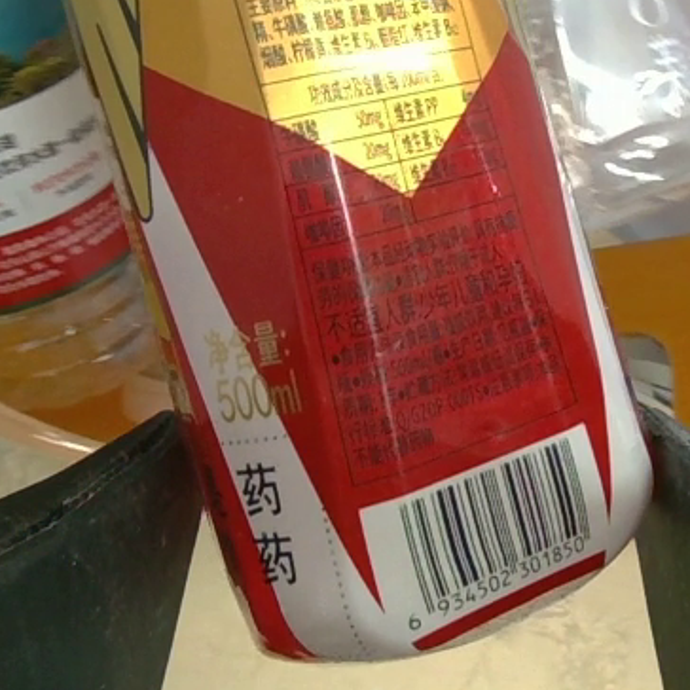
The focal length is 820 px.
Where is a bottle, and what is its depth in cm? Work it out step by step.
Position in the image: (404, 397)
Edge pixels: (148, 263), (552, 145)
Span in pixels = √((552 - 148)² + (263 - 145)²) = 421 px
Real span ≈ 5.7 cm
Depth = focal length · real span / span in pixels = 820 · 5.7 / 421 = 11.1 cm
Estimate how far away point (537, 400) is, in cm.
10.8
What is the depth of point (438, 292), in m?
0.105
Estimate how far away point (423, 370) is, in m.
0.103
